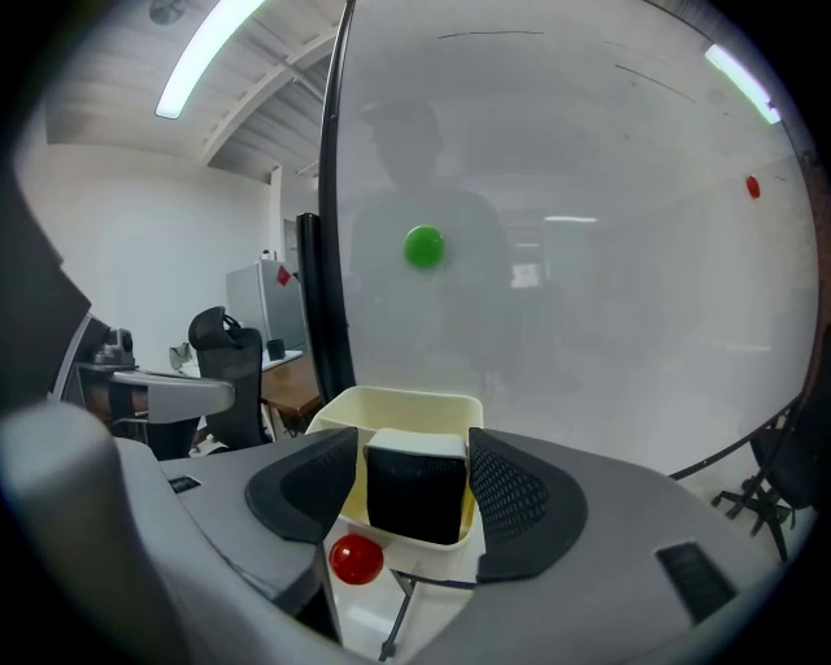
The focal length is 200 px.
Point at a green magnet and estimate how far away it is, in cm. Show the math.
Location: (425, 244)
Edge pixels: (424, 225), (424, 269)
Size in pixels = 269 - 225 = 44 px
True size ~ 3.5 cm
Distance = focal length * true size / size in pixels = 200 * 3.5 / 44 = 15.9 cm
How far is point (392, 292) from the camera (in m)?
0.17
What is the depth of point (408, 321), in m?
0.17
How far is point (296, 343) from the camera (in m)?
2.10
